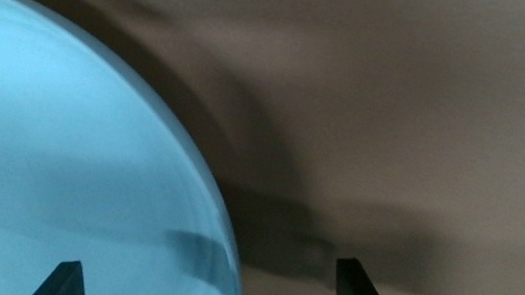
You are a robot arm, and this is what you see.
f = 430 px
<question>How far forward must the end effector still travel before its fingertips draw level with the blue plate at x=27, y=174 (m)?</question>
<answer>approximately 0.018 m</answer>
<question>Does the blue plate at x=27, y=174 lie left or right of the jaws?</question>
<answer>left</answer>
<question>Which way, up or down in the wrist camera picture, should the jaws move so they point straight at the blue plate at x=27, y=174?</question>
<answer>up</answer>
